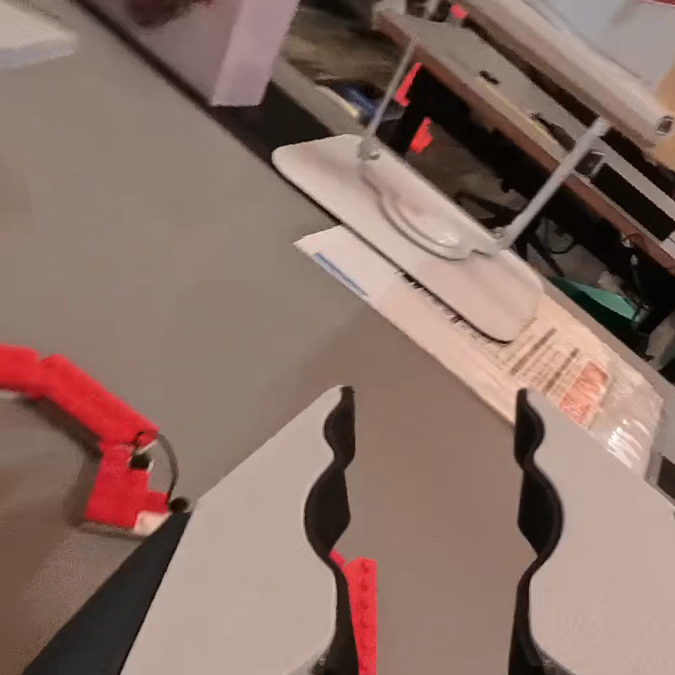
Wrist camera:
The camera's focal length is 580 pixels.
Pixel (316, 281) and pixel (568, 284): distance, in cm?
around 203.3 cm
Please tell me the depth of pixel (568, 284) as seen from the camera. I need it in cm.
around 219.2 cm
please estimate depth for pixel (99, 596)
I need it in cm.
around 8.1 cm
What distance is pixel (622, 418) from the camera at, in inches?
around 16.9 in
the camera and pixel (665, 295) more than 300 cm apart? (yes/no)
no
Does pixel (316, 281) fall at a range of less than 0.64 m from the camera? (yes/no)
yes
